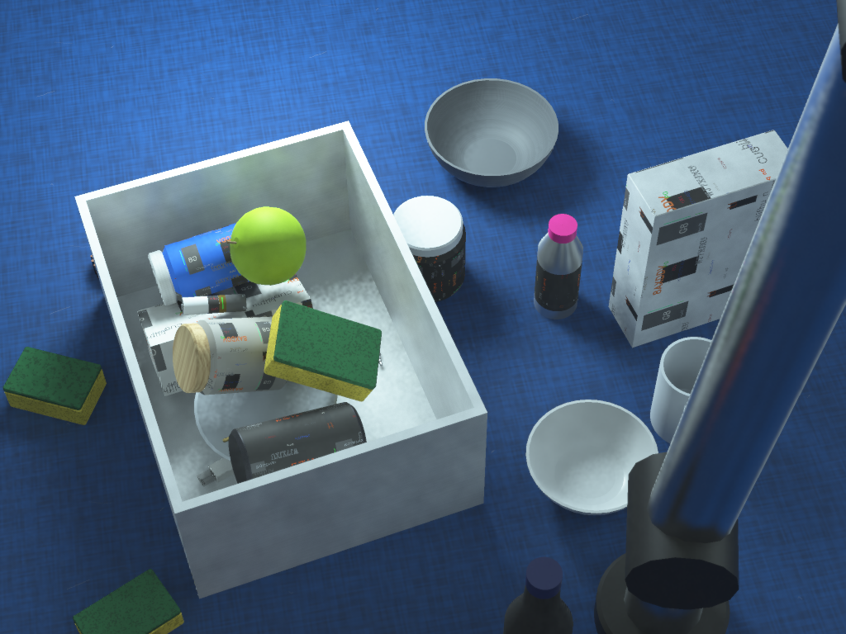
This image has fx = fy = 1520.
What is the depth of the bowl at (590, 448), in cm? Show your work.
Real size ≈ 12.1 cm
Opposite edges: (558, 504), (616, 404)
Size in the image = √((616 − 558)² + (504 − 404)²) = 116 px
Depth = focal length × real size ÷ size in the image = 1520 × 12.1 ÷ 116 = 158.6 cm
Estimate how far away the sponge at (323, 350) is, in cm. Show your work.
Real size ≈ 11.1 cm
Opposite edges: (269, 335), (377, 366)
Size in the image = √((377 − 269)² + (366 − 335)²) = 112 px
Depth = focal length × real size ÷ size in the image = 1520 × 11.1 ÷ 112 = 150.6 cm
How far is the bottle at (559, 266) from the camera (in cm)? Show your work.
Real size ≈ 4.8 cm
Opposite edges: (536, 264), (581, 269)
Size in the image = √((581 − 536)² + (269 − 264)²) = 45 px
Depth = focal length × real size ÷ size in the image = 1520 × 4.8 ÷ 45 = 162.1 cm
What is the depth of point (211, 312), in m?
1.573
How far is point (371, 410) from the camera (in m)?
1.617
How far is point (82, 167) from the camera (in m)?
1.832
